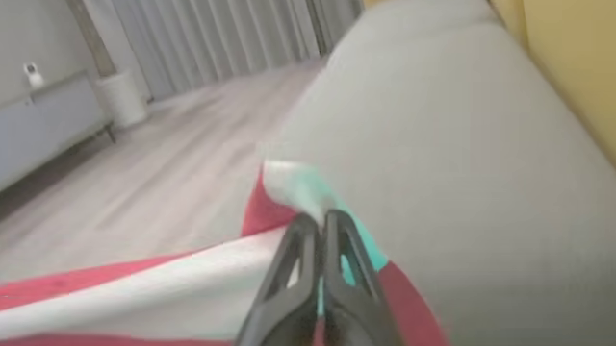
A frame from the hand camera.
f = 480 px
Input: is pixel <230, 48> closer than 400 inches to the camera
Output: yes
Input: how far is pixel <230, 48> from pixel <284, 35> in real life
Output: 18.6 inches
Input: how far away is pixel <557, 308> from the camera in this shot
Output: 16.1 inches
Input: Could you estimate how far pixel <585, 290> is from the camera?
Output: 15.9 inches
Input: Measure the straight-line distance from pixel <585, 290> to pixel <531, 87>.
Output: 18.1 inches
